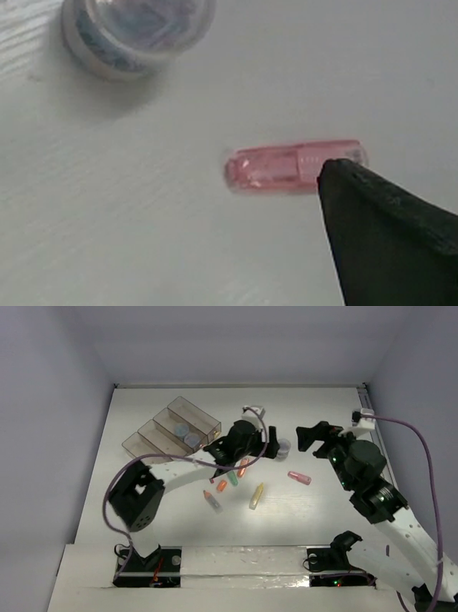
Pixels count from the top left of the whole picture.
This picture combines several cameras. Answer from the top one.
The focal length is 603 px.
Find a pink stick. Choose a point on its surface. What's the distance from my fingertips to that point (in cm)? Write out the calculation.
Where the fingertips would meet: at (140, 171), depth ≈ 14.9 cm
Pink stick: at (294, 167), depth ≈ 32.3 cm
Ahead = object depth - fingertip depth = 32.3 - 14.9 = 17.4 cm
Right of the fingertips ≈ 7.6 cm
Down from the fingertips ≈ 1.7 cm
Straight-line distance = √(ahead² + right² + down²) = √(17.4² + 7.6² + 1.7²) = 19.1 cm
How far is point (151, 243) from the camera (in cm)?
29.3
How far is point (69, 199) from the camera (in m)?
0.282
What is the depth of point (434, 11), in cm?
39.9
